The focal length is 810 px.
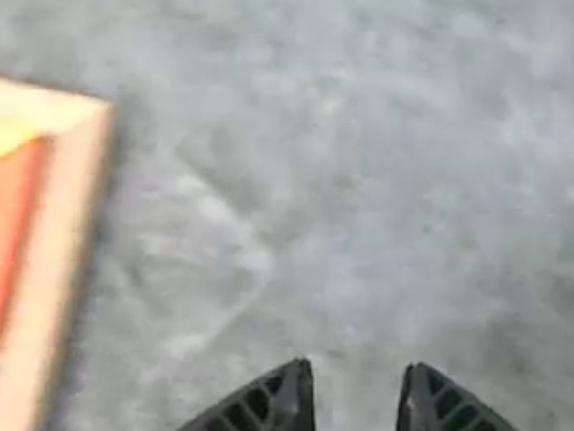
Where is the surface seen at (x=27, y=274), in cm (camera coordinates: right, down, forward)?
(-5.8, 1.4, 18.9)

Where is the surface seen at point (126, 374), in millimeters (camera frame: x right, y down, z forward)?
(-36, 36, 187)

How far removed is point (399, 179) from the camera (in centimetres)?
19.3

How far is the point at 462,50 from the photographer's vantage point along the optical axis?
19.9 cm

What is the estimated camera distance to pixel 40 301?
0.614 feet

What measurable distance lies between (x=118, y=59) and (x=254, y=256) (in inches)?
2.30

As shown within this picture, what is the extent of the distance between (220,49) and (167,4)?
1.7 centimetres

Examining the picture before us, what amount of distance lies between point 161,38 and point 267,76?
27mm

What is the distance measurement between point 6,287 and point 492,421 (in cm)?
12.0

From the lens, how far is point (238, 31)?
0.202 metres

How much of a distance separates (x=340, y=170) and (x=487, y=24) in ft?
0.172

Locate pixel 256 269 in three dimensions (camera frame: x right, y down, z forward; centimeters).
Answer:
(-0.7, 1.3, 19.0)

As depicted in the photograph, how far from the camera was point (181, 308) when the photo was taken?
18.9 centimetres

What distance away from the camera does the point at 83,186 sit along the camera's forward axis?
191 millimetres

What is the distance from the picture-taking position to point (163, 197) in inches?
7.64

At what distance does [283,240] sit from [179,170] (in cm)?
3.0

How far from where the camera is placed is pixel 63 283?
7.33 inches

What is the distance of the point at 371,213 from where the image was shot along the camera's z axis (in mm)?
191
